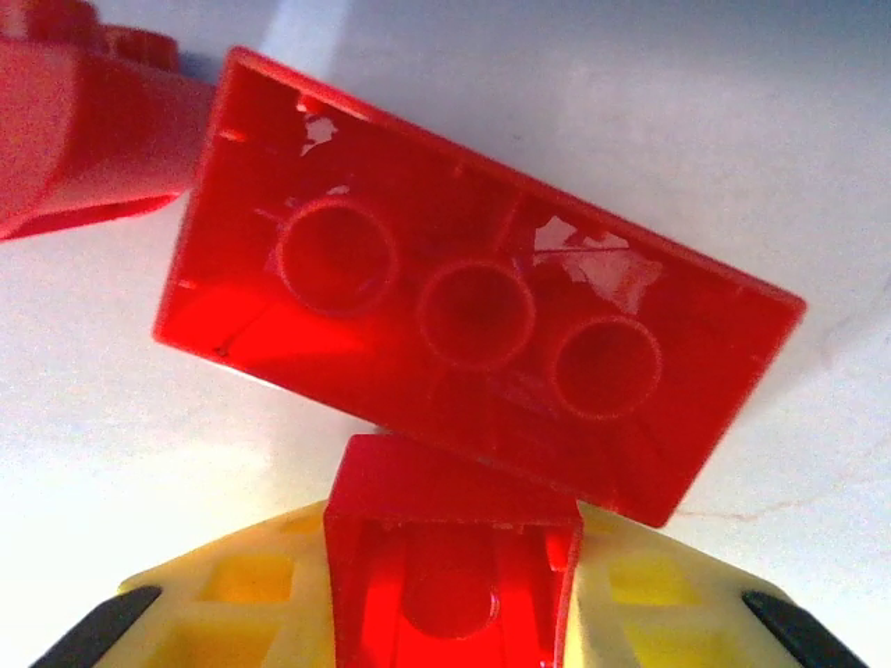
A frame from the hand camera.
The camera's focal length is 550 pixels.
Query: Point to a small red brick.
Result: [418, 508]
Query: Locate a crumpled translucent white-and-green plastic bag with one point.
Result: No crumpled translucent white-and-green plastic bag in view.
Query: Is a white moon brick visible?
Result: No.
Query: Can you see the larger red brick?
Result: Yes.
